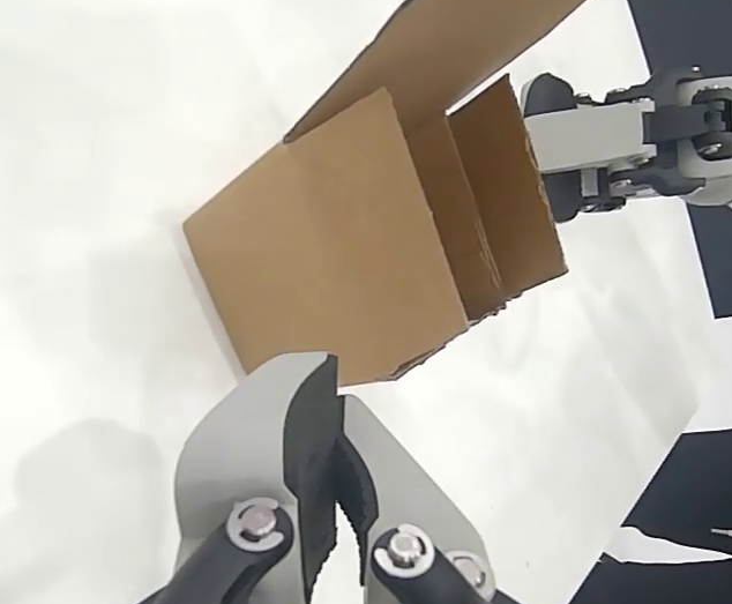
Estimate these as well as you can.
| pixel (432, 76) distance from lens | 18 cm. |
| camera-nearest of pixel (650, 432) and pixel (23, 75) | Pixel (23, 75). |
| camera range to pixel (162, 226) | 23 cm. |
